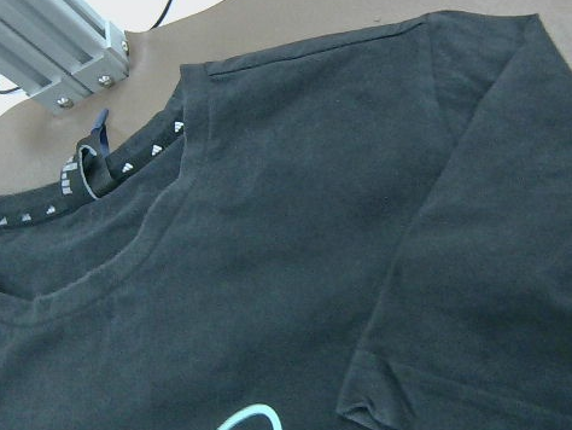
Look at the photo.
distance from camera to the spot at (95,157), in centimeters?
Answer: 33.1 cm.
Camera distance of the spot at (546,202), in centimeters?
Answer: 20.3 cm.
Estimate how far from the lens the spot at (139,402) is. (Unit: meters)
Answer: 0.264 m.
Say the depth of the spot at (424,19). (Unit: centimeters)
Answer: 27.9 cm.
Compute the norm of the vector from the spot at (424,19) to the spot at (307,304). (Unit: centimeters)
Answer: 15.5 cm.
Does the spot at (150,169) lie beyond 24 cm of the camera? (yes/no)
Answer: Yes.
